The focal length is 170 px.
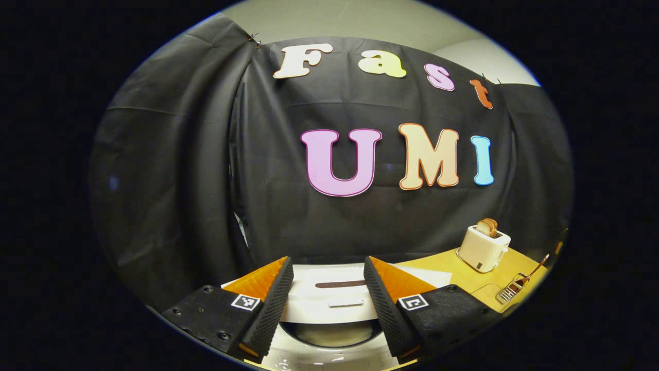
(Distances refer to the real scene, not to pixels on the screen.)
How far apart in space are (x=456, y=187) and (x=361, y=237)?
20.62 inches

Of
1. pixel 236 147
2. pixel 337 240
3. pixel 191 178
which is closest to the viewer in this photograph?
pixel 191 178

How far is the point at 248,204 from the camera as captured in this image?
21.76 inches

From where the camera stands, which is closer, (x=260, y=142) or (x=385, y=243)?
(x=260, y=142)

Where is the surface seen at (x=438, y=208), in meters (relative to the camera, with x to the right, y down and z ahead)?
(0.500, 0.104, 0.625)

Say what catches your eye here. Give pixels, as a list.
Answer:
- lid [329,301]

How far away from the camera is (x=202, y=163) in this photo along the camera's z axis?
40.2cm

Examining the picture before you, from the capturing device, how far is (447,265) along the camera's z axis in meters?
0.479

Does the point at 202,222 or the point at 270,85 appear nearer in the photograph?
the point at 202,222

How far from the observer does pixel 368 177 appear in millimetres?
607

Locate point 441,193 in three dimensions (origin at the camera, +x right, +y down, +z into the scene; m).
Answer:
(0.504, 0.027, 0.611)

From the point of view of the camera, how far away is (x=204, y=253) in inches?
15.33

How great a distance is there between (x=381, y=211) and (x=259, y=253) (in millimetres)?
540

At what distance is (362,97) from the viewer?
545 millimetres

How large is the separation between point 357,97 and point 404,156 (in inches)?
12.79

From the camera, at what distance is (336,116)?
0.568m

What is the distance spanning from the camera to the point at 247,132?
20.41 inches

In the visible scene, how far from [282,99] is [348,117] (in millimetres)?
290
